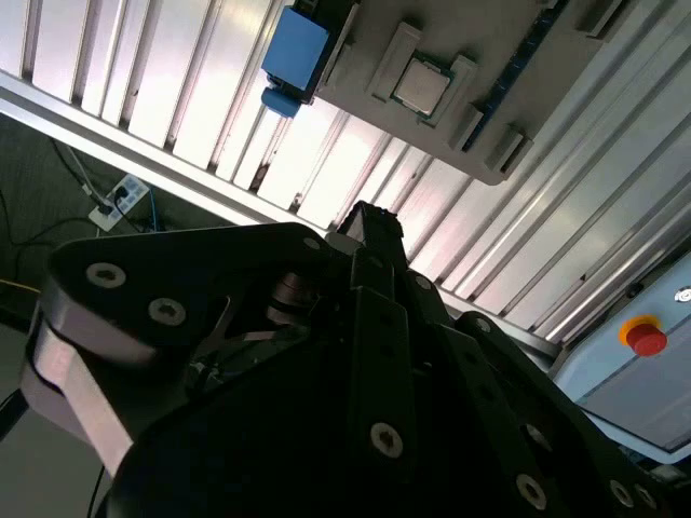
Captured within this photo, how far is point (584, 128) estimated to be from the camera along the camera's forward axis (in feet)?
1.124

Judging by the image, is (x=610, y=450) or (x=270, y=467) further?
(x=610, y=450)

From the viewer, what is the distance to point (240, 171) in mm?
377

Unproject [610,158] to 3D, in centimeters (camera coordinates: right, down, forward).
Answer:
(22.3, -8.3, 35.4)

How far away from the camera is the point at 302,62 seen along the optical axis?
180 millimetres

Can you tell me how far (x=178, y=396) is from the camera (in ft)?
0.233

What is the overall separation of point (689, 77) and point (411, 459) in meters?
0.395

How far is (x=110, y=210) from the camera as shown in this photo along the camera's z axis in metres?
1.318

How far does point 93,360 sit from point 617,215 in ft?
1.396

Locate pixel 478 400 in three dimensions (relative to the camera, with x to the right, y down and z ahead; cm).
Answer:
(2.6, 2.7, 8.1)

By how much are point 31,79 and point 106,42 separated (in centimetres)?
7.7

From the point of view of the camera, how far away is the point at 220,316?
0.307ft

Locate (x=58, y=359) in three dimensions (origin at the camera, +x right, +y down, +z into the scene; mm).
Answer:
(-49, 18, 72)

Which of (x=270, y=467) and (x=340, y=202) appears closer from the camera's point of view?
(x=270, y=467)

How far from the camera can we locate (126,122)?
1.197 feet

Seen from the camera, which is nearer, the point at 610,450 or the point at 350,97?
the point at 610,450

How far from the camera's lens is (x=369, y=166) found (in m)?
0.370

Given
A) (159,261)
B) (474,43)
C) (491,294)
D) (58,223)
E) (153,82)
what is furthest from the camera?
(58,223)

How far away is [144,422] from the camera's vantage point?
0.211 ft

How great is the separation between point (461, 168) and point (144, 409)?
0.333 metres

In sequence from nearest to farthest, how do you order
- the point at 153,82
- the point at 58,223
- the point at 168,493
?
the point at 168,493 → the point at 153,82 → the point at 58,223

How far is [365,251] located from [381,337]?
0.137 feet

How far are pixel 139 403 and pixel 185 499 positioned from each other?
20 millimetres
